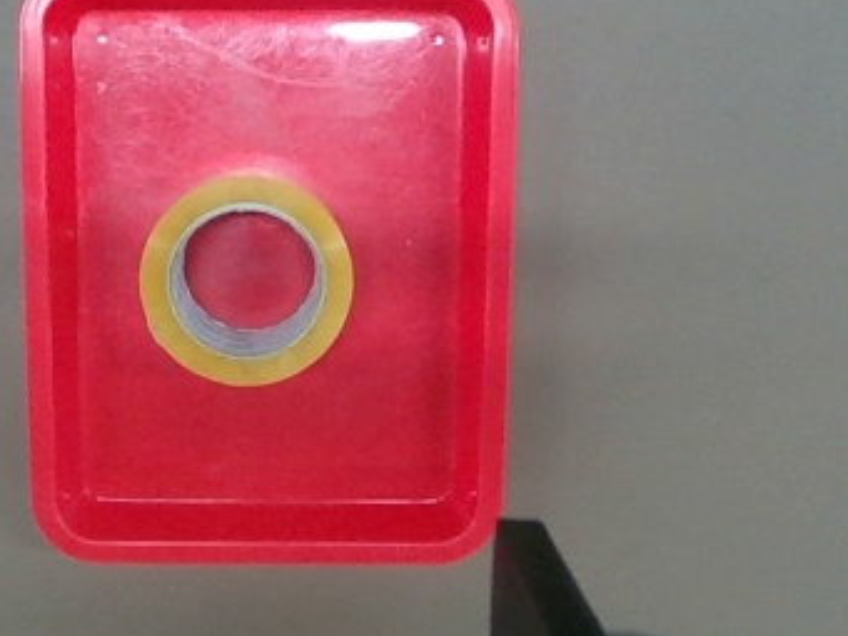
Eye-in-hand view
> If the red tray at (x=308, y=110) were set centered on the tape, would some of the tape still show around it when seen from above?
No
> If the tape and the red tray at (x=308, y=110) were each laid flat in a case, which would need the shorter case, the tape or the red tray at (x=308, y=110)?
The tape
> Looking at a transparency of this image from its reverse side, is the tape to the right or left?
Right
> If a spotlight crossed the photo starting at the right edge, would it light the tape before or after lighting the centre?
After
